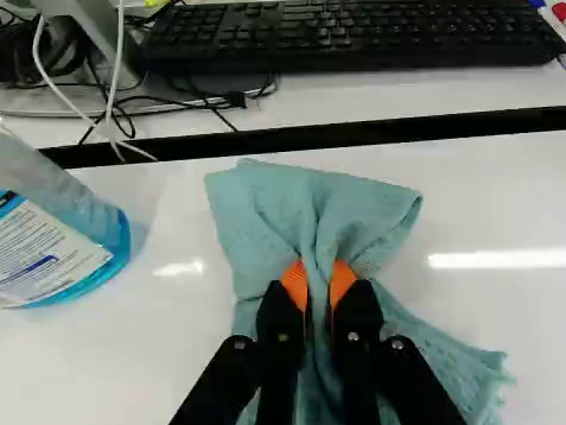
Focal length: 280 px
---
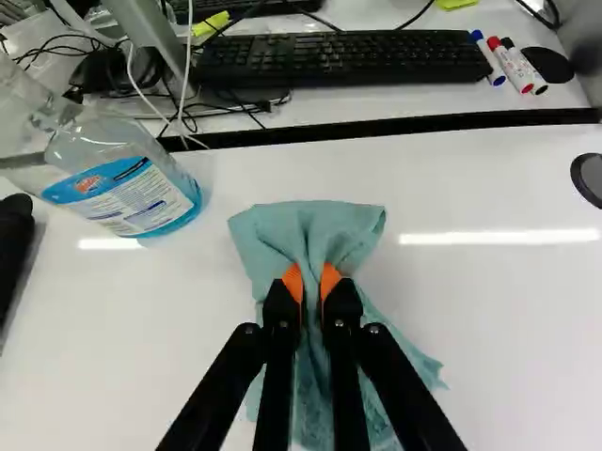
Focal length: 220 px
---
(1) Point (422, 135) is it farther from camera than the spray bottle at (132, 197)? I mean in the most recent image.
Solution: Yes
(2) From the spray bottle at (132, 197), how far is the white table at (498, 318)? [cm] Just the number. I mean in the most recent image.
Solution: 37.9
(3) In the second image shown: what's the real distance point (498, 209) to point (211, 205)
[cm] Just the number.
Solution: 35.3
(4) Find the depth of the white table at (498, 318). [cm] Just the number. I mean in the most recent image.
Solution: 22.0
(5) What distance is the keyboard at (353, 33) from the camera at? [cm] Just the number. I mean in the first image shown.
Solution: 28.8
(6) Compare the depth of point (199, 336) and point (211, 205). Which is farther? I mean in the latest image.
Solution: point (211, 205)
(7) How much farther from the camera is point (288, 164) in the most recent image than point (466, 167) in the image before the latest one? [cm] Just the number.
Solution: 7.6
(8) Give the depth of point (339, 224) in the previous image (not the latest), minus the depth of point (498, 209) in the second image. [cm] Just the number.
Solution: -10.3
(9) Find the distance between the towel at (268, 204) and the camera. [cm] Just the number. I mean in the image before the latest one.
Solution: 18.0
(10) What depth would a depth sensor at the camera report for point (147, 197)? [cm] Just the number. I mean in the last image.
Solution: 22.5
